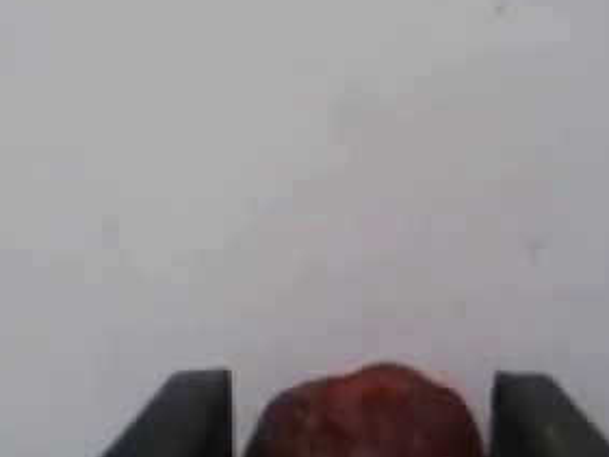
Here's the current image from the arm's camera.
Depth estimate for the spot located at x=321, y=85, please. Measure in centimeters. 13.1
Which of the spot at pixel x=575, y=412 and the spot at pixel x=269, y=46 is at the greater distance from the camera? spot at pixel x=269, y=46
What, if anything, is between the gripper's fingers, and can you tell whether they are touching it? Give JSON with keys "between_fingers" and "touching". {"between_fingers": "a rounded reddish-brown object", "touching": "no contact visible, there are gaps on both sides in view"}
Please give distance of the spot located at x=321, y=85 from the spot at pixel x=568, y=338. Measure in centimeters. 4.3
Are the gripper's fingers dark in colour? Yes, they look black.
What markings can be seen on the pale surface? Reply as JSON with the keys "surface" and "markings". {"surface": "pale grey", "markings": "a few small dark specks and faint smudges"}
